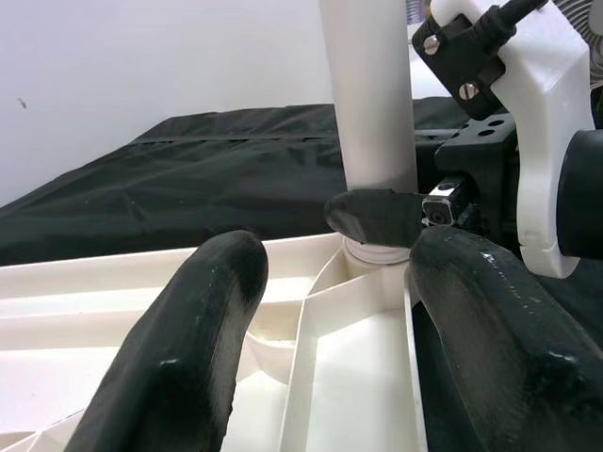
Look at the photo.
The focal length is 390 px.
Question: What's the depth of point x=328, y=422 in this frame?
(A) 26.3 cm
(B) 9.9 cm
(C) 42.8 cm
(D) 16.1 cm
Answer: D

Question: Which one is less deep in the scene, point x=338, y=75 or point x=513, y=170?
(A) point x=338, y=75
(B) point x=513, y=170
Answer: B

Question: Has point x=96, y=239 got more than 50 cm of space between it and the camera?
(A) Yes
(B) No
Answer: B

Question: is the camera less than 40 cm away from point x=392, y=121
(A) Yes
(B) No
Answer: A

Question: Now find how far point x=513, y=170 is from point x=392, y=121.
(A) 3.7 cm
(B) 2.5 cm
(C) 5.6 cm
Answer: C

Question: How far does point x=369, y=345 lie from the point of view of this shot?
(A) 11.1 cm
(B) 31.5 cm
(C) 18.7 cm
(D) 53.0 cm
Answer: C

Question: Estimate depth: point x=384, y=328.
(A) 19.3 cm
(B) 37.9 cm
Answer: A

